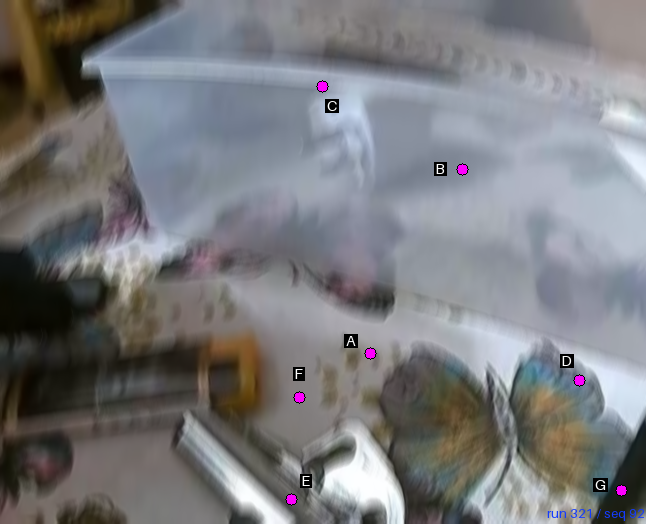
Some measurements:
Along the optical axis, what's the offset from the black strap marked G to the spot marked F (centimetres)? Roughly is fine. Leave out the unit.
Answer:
3
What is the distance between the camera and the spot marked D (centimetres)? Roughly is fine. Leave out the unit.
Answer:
15
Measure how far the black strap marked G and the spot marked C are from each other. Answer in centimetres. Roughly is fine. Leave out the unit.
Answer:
12
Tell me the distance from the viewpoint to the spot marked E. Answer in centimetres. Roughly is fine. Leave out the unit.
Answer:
13
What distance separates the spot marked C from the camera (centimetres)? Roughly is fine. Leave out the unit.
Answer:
15
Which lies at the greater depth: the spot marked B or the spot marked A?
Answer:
spot marked A
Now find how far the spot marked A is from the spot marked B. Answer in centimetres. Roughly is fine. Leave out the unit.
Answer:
6
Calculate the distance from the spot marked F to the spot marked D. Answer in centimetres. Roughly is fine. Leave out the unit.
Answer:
8
